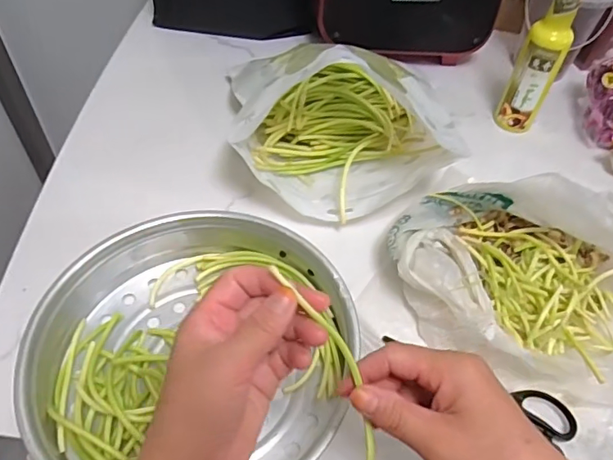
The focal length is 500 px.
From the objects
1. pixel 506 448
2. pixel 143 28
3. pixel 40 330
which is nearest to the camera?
pixel 506 448

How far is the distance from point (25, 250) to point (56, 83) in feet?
2.45

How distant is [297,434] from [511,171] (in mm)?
501

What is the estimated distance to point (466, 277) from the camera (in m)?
0.47

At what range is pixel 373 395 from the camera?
287mm

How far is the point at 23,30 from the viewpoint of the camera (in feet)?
3.47

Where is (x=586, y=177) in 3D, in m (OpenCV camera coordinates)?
(0.379, -0.072, 0.670)

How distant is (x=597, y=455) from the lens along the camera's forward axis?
0.42 m

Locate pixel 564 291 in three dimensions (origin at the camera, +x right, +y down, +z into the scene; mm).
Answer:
(245, 59, 470)

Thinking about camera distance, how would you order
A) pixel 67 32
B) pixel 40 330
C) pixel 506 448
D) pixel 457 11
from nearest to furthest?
1. pixel 506 448
2. pixel 40 330
3. pixel 457 11
4. pixel 67 32

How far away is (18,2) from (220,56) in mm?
522

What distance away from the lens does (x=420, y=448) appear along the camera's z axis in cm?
27.3

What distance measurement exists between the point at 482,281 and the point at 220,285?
11.32 inches

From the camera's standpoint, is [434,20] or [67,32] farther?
[67,32]

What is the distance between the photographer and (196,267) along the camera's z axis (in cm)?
51.4

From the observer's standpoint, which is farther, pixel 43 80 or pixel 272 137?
pixel 43 80

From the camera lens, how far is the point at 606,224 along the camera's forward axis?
1.492ft

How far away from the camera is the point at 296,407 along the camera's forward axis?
1.425 feet

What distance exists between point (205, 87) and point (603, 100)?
605 millimetres

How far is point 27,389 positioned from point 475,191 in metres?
0.44

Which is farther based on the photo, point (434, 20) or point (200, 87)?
point (200, 87)

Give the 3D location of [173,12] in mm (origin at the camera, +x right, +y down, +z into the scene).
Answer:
(-204, -333, 780)

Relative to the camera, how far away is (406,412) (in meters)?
0.28
